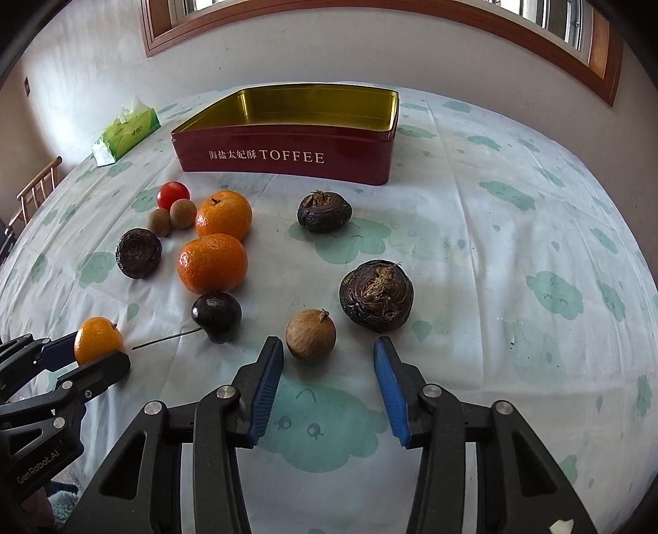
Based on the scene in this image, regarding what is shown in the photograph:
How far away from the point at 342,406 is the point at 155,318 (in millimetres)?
129

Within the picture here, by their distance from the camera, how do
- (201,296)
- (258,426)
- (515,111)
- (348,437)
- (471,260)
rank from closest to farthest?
(258,426)
(348,437)
(201,296)
(471,260)
(515,111)

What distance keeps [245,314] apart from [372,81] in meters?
0.680

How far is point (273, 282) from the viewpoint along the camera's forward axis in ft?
0.502

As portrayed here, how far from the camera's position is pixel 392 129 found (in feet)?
0.560

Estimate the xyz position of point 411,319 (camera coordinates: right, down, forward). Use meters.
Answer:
(0.047, 0.023, 0.137)

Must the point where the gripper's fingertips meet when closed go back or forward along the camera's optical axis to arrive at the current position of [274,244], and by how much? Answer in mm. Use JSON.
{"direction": "forward", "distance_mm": 41}

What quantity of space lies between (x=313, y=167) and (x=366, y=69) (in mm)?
546

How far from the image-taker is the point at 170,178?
0.237 meters

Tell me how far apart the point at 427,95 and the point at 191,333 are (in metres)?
0.579

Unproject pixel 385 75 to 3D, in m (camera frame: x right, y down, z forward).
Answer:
(0.151, -0.532, 0.490)

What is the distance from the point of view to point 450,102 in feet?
1.284

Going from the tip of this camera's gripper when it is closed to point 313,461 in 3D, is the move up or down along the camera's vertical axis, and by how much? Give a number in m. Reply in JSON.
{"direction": "down", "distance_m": 0.049}

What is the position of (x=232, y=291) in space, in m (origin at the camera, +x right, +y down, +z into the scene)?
(-0.059, 0.008, 0.150)

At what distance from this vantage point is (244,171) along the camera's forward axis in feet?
0.741

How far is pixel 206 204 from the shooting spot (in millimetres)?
153

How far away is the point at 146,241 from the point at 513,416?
0.227m

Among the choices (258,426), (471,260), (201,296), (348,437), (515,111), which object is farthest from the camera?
(515,111)

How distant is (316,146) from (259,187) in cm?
6.2

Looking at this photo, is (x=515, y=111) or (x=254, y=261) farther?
(x=515, y=111)

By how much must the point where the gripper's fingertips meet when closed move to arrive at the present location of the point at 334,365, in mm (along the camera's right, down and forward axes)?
(2, 8, -6)

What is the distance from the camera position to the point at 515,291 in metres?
0.144

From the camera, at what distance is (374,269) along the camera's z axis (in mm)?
129

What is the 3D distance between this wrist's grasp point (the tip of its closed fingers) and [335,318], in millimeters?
18

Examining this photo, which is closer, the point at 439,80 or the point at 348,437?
the point at 348,437

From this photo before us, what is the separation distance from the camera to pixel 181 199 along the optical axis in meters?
0.176

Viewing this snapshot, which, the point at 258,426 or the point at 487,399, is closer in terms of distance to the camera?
the point at 258,426
